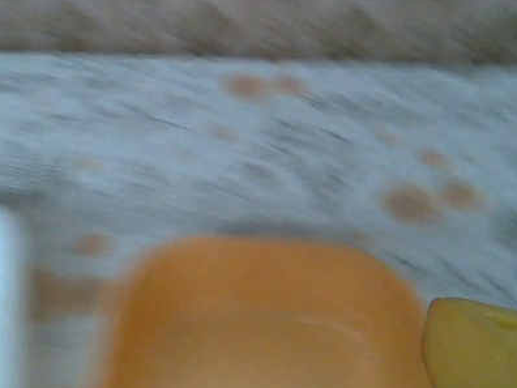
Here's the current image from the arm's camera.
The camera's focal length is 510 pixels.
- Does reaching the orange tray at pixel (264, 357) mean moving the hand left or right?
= right
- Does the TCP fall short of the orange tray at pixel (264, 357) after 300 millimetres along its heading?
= no
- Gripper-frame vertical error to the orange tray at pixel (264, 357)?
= down 174 millimetres
